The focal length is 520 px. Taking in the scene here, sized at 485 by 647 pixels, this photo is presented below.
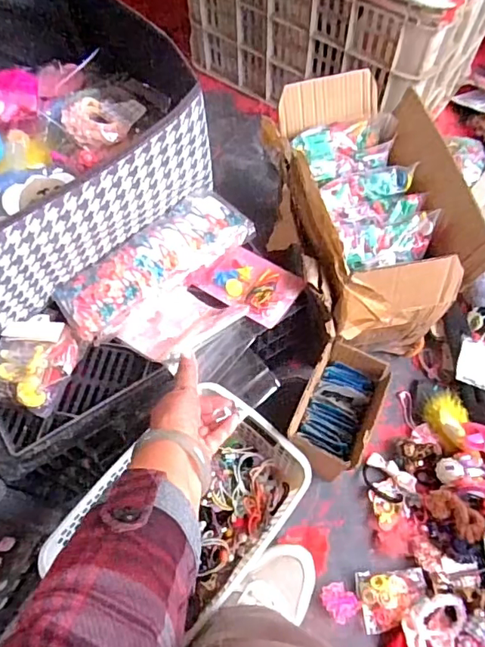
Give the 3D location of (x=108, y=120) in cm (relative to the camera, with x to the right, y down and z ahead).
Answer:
(-15.9, -24.0, 61.1)

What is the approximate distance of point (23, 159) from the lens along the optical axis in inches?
23.53

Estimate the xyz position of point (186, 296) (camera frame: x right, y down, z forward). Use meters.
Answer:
(-0.068, -0.033, 0.636)

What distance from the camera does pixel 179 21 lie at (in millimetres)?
999

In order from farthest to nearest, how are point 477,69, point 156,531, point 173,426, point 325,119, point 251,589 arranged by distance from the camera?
1. point 477,69
2. point 325,119
3. point 251,589
4. point 173,426
5. point 156,531

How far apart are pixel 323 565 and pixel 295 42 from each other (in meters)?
0.827

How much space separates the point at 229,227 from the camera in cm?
60.2

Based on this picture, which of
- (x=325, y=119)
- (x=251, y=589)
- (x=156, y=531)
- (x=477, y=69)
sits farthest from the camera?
(x=477, y=69)

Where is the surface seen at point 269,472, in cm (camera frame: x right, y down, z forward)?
(3.6, 19.9, 68.9)

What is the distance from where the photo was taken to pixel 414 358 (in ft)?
2.642

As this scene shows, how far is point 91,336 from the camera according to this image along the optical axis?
1.820 ft

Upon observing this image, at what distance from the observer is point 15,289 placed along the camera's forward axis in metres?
0.532

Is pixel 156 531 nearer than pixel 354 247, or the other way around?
pixel 156 531

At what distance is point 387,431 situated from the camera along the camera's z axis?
2.443 ft

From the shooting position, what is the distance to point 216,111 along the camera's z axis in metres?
1.065

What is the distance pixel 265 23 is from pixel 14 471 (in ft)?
2.688

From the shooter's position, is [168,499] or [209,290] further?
[209,290]

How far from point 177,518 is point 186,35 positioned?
95.7 centimetres

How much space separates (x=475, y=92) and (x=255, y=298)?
769 millimetres

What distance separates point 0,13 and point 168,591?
68.3 centimetres

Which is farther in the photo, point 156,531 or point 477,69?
point 477,69

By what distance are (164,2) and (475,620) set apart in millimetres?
1107

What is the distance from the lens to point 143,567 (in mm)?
331
